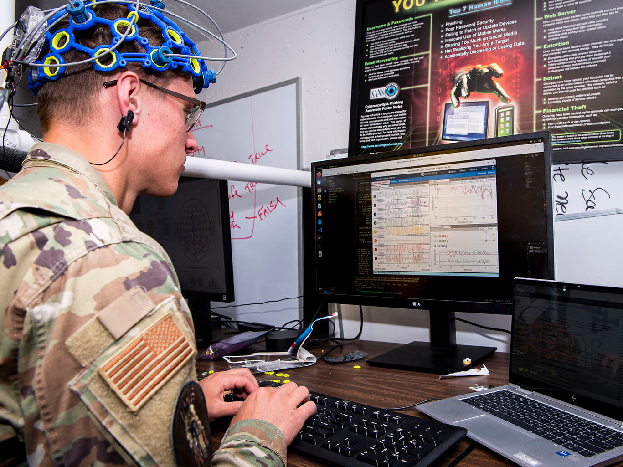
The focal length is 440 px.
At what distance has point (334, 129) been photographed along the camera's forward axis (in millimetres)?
1563

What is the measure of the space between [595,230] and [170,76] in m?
0.94

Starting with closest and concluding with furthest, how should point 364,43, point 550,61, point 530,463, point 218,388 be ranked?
point 530,463, point 218,388, point 550,61, point 364,43

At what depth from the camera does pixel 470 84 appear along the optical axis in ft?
4.15

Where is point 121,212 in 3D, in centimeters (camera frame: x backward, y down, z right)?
(-57, -3, -24)

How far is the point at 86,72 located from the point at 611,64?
117 centimetres

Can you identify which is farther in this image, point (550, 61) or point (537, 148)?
point (550, 61)

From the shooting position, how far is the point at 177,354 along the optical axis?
46cm

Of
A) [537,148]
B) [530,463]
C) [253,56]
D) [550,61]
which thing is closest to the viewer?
[530,463]

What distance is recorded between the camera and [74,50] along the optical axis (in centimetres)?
64

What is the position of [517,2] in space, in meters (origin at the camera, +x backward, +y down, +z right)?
(-1.21, -0.64, 0.57)

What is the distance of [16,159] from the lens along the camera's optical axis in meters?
0.93

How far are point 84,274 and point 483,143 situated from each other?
87 centimetres

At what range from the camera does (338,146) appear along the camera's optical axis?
1544 millimetres

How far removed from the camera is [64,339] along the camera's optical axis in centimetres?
41

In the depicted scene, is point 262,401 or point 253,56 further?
point 253,56

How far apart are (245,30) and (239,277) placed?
1016 mm

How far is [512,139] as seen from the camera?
959 millimetres

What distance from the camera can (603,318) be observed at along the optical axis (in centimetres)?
66

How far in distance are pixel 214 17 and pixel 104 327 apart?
1692mm

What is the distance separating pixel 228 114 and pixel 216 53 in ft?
1.03

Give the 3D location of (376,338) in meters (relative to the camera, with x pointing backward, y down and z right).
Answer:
(-1.39, 0.33, 0.20)

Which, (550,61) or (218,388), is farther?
(550,61)
